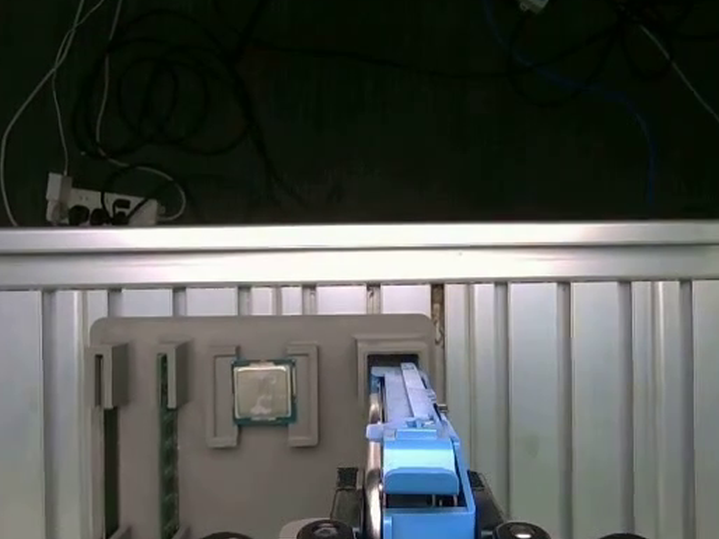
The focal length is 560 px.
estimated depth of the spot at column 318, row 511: 0.332 metres
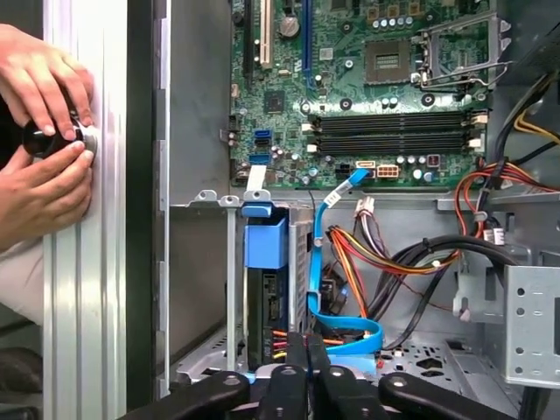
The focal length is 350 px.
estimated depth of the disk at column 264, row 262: 0.214 metres
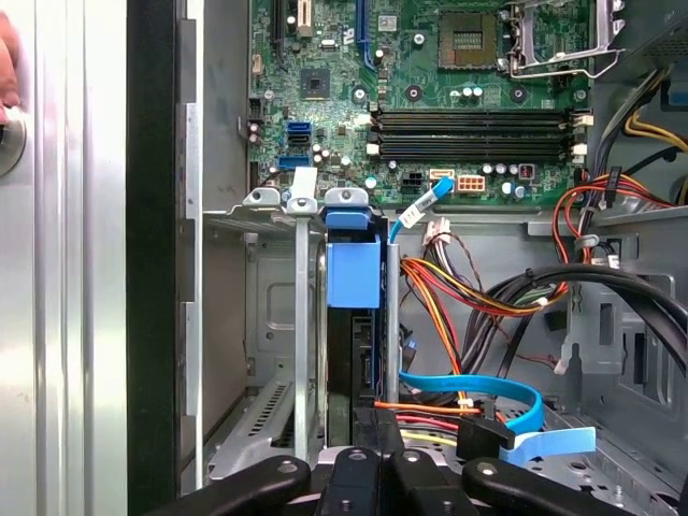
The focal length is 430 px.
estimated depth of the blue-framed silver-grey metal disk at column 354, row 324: 0.178 metres
